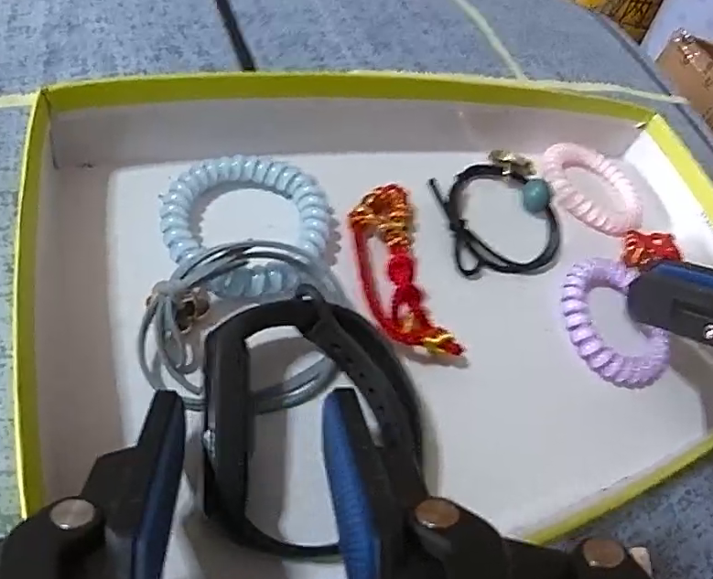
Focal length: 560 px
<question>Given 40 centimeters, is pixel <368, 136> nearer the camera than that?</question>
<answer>Yes</answer>
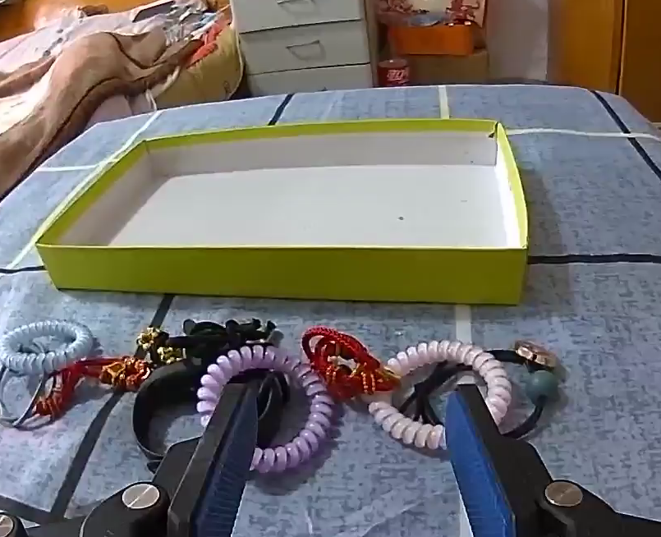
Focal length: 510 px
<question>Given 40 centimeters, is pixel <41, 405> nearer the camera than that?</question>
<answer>Yes</answer>
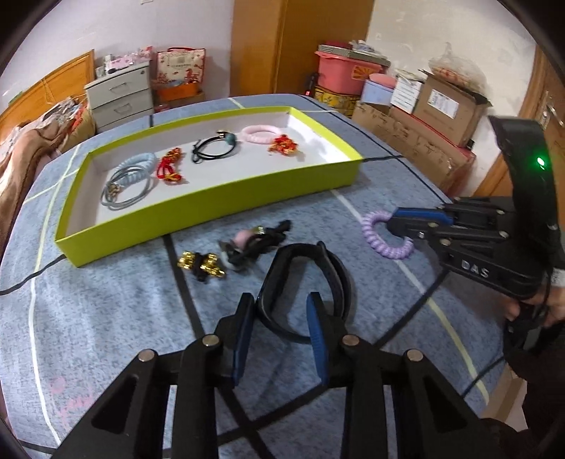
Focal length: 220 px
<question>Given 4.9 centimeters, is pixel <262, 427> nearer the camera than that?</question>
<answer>No</answer>
